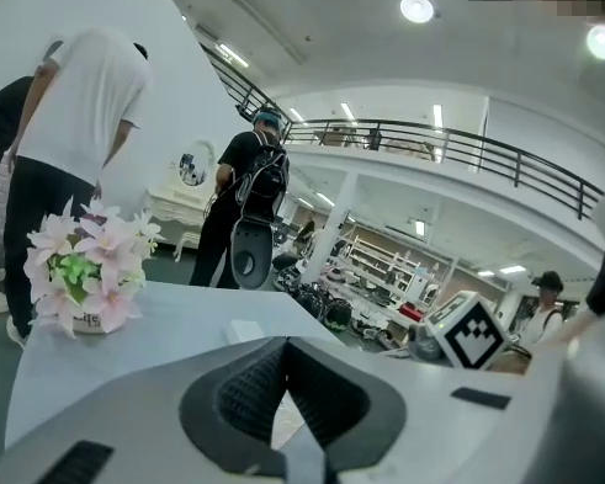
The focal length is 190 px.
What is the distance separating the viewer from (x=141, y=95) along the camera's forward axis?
1246mm

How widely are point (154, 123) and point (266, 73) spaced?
6.532 metres

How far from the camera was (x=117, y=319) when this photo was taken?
0.202 meters

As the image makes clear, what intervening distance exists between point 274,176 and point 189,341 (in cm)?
104.2

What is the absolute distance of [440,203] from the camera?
3080 mm

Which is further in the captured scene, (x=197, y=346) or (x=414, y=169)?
(x=414, y=169)

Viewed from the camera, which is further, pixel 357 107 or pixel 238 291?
pixel 357 107

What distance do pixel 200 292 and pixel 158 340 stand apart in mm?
209

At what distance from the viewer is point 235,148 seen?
1.094m

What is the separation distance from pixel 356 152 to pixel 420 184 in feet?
4.421

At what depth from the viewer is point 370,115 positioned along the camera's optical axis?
557.9 cm

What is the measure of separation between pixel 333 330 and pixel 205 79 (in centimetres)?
363.5

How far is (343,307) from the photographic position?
2280 mm

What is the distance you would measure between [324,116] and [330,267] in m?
6.441

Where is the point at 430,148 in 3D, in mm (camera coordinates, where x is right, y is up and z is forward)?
(2392, 1715, 2913)

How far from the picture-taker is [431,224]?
4.062 meters

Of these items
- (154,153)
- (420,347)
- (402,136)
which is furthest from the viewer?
(402,136)

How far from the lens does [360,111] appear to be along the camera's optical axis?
5702 millimetres

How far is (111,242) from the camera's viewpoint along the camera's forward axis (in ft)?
0.494

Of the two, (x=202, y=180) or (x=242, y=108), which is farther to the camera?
(x=242, y=108)

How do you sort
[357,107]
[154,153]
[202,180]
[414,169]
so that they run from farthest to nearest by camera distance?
[357,107] → [414,169] → [202,180] → [154,153]

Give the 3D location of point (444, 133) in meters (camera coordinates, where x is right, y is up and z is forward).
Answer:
(2.785, 2.083, 2.885)

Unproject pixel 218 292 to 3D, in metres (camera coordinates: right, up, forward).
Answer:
(-0.241, -0.148, 0.496)
